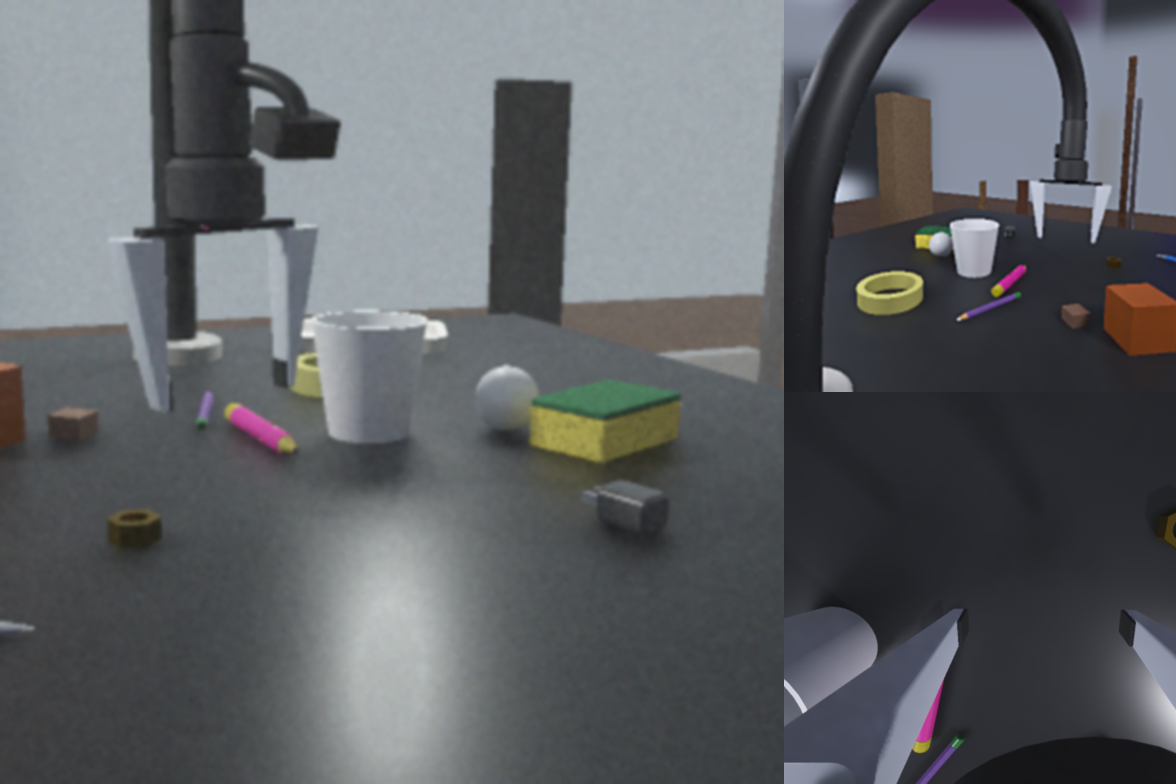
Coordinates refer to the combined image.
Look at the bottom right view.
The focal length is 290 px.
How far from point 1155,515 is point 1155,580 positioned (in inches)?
1.90

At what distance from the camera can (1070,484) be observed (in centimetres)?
19.0

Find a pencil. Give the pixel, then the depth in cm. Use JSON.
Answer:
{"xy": [942, 759], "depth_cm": 26.8}

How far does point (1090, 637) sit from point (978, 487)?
142 millimetres

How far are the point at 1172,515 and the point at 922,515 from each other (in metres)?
0.172

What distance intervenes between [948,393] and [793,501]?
13.5cm

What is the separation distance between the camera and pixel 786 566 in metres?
0.247

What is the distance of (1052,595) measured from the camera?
0.214 metres

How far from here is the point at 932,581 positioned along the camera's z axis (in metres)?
0.229

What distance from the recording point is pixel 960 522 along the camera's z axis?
0.212 m

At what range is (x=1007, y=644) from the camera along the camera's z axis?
0.763 ft

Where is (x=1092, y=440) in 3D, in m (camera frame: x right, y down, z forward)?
(0.075, -0.098, 0.179)

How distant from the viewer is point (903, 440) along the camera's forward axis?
204mm

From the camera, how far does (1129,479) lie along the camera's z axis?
18.1 cm

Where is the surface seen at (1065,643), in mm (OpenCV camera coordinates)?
(70, 45, 223)
